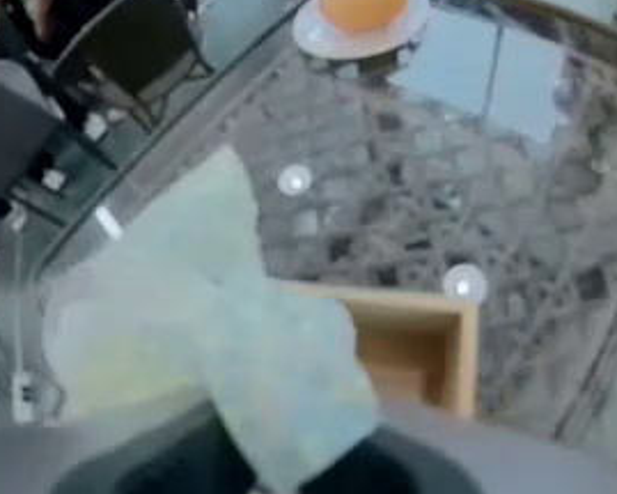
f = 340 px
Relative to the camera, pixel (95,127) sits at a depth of 166.0cm.
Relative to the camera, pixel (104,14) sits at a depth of 62.4cm.
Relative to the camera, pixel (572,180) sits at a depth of 24.6cm.
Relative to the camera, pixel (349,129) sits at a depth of 31.8cm.
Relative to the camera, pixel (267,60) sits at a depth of 37.7cm.
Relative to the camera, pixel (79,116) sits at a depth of 167.3cm.
